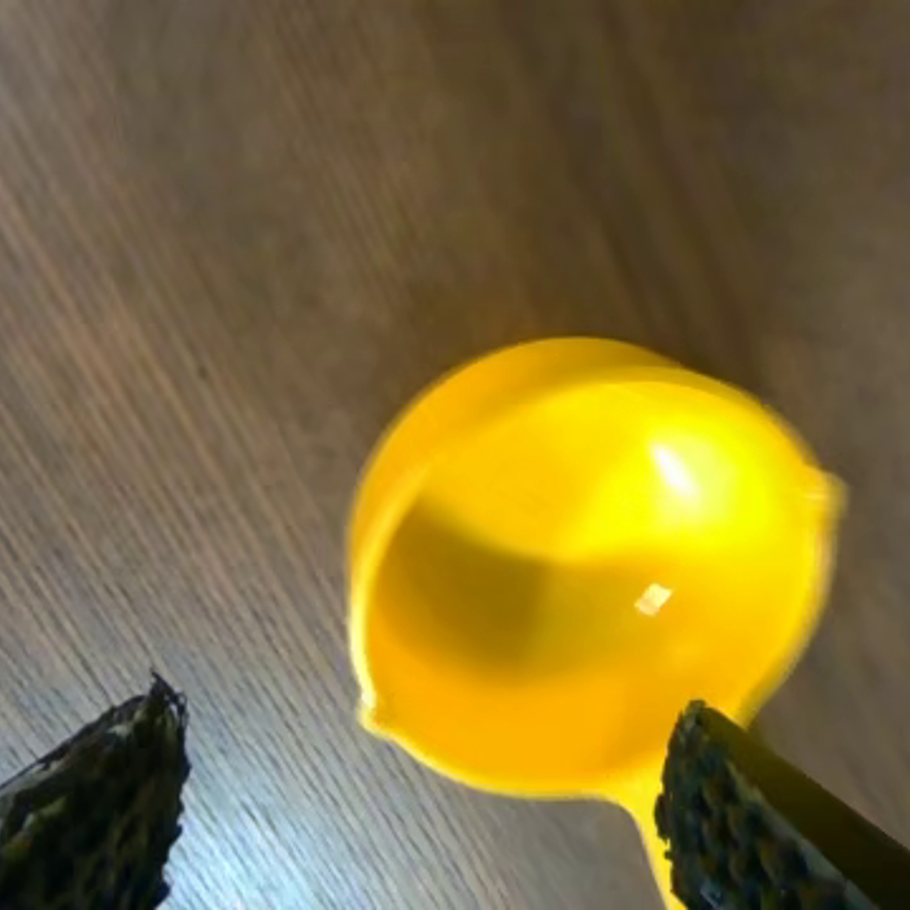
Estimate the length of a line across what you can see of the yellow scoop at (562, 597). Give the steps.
Real span ≈ 6.4 cm
Edge pixels: (465, 782), (684, 369)
Apparent span = √((684 − 465)² + (782 − 369)²) = 467 px
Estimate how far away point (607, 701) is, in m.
0.128
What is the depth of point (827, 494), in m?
0.144
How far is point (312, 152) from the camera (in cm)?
12.0
